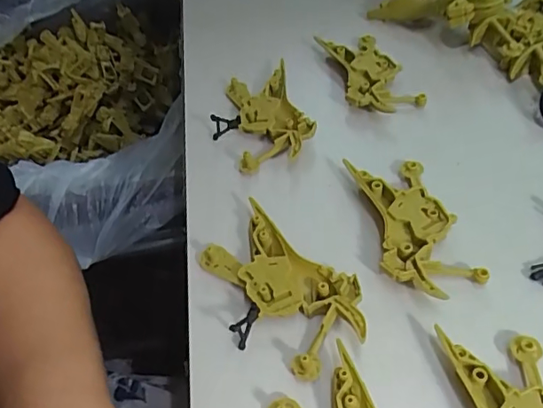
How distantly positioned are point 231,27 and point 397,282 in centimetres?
60.5

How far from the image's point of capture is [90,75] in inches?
29.15

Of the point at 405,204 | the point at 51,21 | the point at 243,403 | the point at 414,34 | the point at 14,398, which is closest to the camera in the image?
the point at 14,398

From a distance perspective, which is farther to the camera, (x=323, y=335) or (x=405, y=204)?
(x=405, y=204)

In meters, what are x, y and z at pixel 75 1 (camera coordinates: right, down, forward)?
(-0.284, -0.294, 0.776)

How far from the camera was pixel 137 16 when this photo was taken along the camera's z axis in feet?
2.720

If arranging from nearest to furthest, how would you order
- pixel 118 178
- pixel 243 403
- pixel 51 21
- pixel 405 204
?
pixel 243 403 → pixel 405 204 → pixel 118 178 → pixel 51 21

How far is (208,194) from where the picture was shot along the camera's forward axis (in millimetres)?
352

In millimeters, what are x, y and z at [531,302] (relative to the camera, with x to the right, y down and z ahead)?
(134, 50, 275)

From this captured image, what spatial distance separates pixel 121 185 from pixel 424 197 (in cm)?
29.6

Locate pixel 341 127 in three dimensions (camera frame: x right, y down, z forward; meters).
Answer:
(0.050, -0.055, 0.385)

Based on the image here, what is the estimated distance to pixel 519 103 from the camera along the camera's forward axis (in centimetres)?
36.8

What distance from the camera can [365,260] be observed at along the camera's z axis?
29.7 cm

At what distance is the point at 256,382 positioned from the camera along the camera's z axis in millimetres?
259

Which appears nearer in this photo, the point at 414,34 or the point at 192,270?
the point at 192,270

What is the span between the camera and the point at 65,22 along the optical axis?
819 millimetres

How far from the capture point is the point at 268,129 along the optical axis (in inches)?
14.19

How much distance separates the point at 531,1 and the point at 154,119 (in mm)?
477

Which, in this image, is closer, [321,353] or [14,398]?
[14,398]

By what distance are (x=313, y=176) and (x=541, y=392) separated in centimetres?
17.9

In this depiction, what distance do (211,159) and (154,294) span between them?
1.168 ft

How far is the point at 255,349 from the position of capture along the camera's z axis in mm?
270

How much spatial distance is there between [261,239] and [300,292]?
4.0 cm
